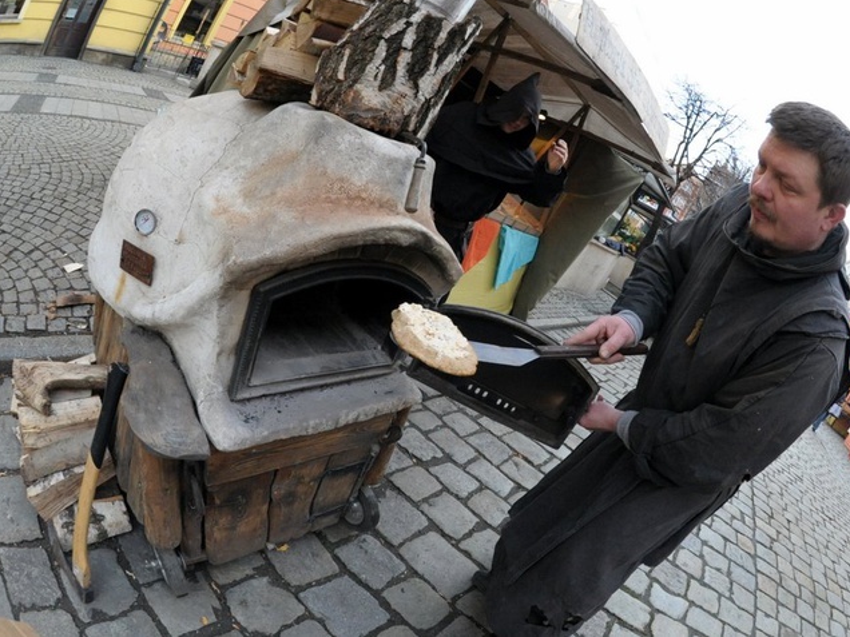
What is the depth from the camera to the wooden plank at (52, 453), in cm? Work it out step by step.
Edges: (20, 468), (90, 443)
Real size across the view ≈ 32.3 cm
Size in pixels = sqrt((90 - 20)^2 + (468 - 443)^2) = 74 px
Focal length ≈ 570 px
Distance from the camera = focal length * real size / size in pixels = 570 * 32.3 / 74 = 248.8 cm
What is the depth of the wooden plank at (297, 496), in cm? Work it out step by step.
Edges: (300, 464), (286, 542)
Real size across the view ≈ 37.1 cm
Size in pixels = sqrt((300 - 286)^2 + (542 - 464)^2) = 79 px
Distance from the camera = focal length * real size / size in pixels = 570 * 37.1 / 79 = 267.7 cm
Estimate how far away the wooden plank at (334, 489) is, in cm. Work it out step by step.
Edges: (365, 463), (313, 516)
Real size across the view ≈ 37.0 cm
Size in pixels = sqrt((365 - 313)^2 + (516 - 463)^2) = 74 px
Distance from the camera = focal length * real size / size in pixels = 570 * 37.0 / 74 = 285.0 cm
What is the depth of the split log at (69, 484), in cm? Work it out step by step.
Edges: (34, 509), (111, 459)
Real size across the view ≈ 38.4 cm
Size in pixels = sqrt((111 - 34)^2 + (509 - 459)^2) = 92 px
Distance from the camera = focal length * real size / size in pixels = 570 * 38.4 / 92 = 237.9 cm
